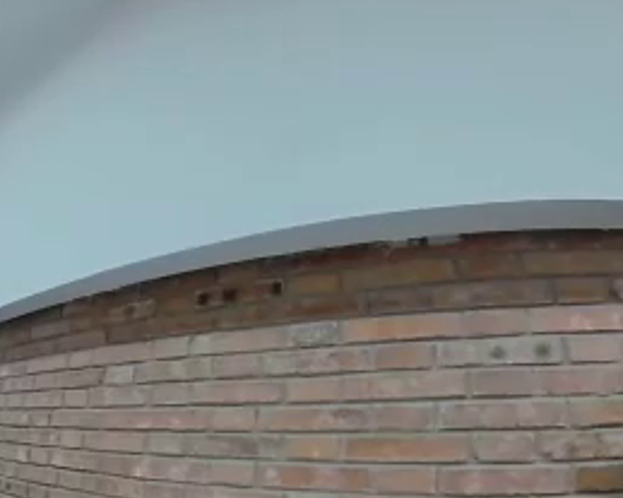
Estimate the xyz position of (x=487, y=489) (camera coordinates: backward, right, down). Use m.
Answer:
(-0.496, 0.318, 0.392)

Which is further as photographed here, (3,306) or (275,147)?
(3,306)

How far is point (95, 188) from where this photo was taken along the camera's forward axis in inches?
38.88

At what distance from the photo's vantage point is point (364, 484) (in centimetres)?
55.9

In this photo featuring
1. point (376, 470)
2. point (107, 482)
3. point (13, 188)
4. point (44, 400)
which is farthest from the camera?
point (13, 188)

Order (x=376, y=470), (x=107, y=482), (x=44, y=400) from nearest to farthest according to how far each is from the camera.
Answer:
1. (x=376, y=470)
2. (x=107, y=482)
3. (x=44, y=400)

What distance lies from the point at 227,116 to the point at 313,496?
34.87 inches

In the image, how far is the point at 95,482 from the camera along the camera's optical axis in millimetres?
729

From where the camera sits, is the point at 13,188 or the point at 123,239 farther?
the point at 13,188

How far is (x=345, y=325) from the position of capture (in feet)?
2.378

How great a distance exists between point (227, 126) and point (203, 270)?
352 mm

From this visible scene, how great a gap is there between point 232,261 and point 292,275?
13.6 centimetres

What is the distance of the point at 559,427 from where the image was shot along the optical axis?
51.6 cm

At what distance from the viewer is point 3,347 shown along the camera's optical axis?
110.3 centimetres

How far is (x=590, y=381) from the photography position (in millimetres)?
537

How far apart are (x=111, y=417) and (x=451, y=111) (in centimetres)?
105.7

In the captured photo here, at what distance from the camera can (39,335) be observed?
3.416 ft

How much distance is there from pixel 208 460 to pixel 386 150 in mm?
736

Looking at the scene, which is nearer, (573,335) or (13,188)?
(573,335)

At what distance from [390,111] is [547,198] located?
0.347 m

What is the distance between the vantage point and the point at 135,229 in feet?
2.773

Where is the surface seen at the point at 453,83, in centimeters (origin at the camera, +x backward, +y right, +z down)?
(-77.3, 28.8, -36.1)

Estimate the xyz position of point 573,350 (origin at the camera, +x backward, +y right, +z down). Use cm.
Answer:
(-57.4, 48.5, 14.9)
